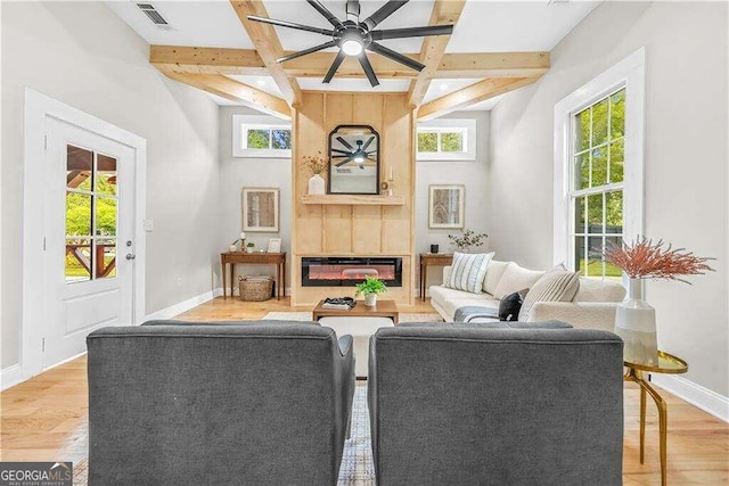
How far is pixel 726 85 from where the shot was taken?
6.88 ft

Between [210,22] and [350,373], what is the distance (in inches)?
146

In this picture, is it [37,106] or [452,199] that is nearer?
[37,106]

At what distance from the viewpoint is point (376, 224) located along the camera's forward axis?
207 inches

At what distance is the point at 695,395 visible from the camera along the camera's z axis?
227 centimetres

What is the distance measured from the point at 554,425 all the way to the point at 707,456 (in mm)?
1318

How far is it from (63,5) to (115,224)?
6.14 ft

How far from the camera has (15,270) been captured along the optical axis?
251cm

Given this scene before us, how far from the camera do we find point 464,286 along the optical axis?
4184mm

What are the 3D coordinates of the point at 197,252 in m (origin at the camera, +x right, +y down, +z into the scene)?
(-2.51, 0.14, 5.34)

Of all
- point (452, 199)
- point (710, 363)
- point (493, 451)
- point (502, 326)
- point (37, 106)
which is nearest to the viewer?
point (493, 451)

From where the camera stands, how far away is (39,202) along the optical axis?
2664 millimetres

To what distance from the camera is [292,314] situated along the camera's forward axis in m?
4.72

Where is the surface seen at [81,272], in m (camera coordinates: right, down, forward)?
(-2.51, 0.26, 3.14)

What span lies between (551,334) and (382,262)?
4.17m

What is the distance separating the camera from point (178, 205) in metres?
4.74

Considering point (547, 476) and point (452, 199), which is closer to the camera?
point (547, 476)

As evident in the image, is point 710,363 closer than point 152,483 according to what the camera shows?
No

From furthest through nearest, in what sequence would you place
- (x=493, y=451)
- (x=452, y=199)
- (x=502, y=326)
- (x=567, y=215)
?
1. (x=452, y=199)
2. (x=567, y=215)
3. (x=502, y=326)
4. (x=493, y=451)

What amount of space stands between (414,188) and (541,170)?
5.60ft

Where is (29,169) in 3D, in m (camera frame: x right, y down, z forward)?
(-2.43, -0.54, 2.58)

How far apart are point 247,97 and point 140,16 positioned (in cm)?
168

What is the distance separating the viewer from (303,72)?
165 inches
